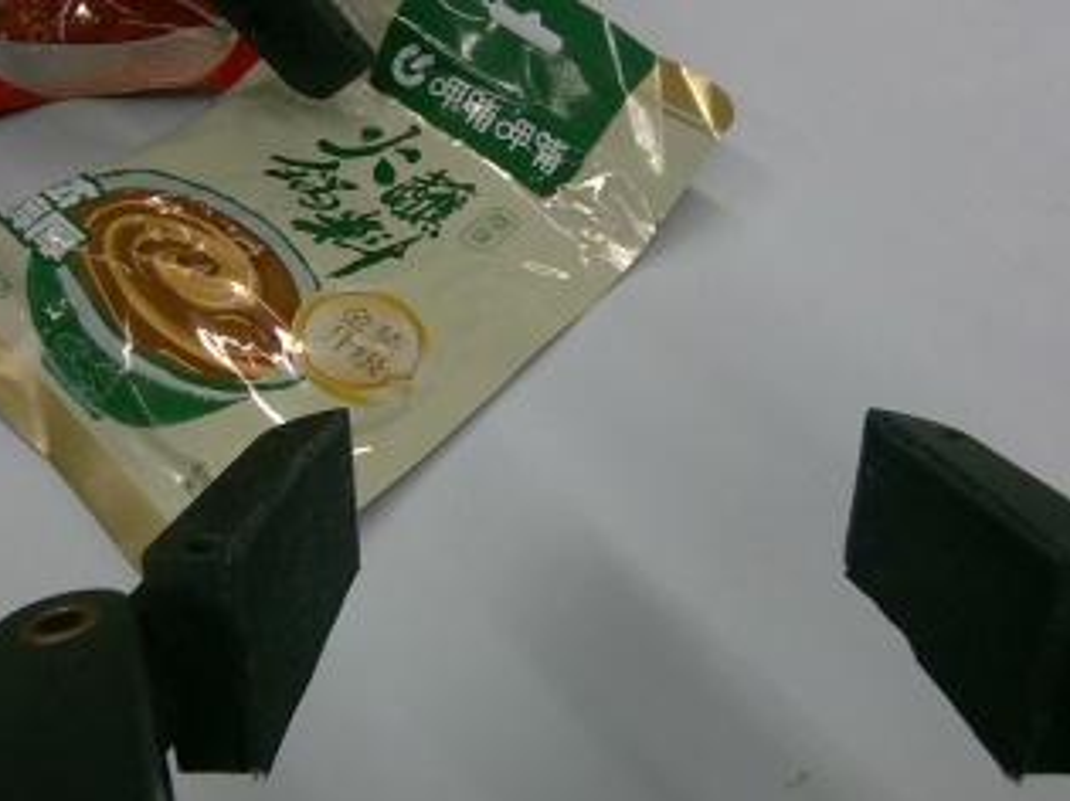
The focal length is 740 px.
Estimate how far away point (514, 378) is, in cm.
17.1
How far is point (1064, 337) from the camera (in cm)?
19.1
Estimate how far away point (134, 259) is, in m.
0.158
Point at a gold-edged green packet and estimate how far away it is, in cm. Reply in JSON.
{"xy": [317, 263], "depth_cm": 16.9}
